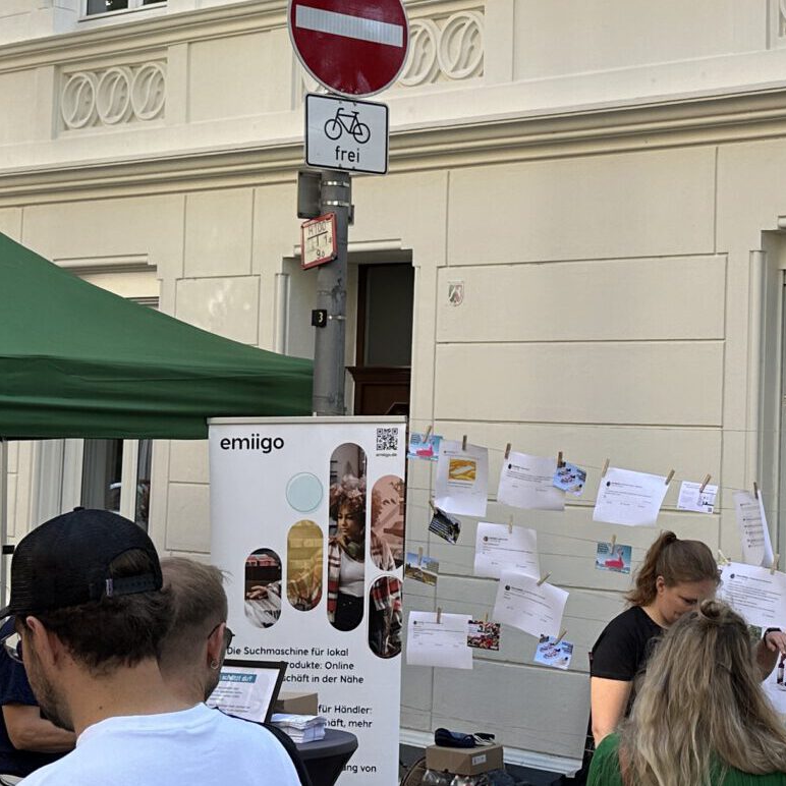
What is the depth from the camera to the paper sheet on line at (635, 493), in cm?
853.9
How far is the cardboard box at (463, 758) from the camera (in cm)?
744.5
